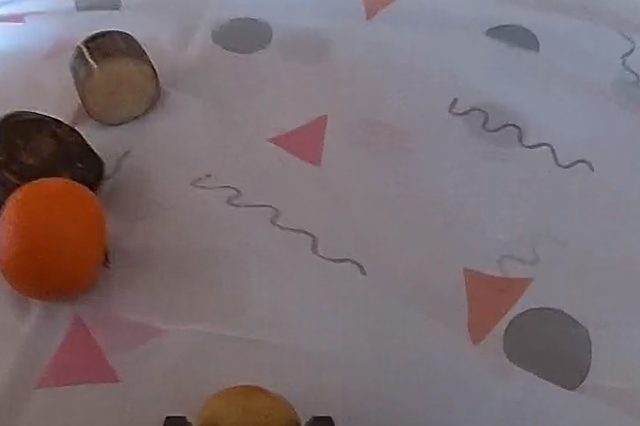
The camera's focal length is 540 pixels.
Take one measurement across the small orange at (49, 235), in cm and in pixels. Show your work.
True size ≈ 3.8 cm
Edge pixels: (49, 178), (49, 300)
Apparent size = 300 - 178 = 122 px
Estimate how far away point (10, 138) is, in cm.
18.3
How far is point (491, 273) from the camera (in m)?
0.16
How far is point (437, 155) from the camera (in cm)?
19.3
